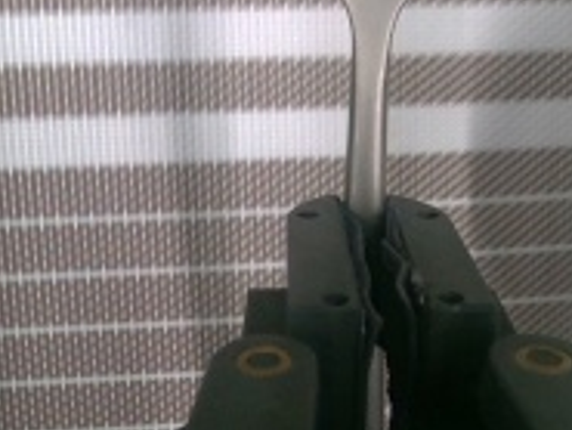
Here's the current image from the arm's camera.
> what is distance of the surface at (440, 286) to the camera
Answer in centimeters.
7.8
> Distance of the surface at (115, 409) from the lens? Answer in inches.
6.4
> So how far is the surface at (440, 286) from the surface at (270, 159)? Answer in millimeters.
84
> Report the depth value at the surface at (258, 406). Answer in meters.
0.064
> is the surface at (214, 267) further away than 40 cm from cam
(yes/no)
No.
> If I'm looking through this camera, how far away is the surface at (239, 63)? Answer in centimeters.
15.2
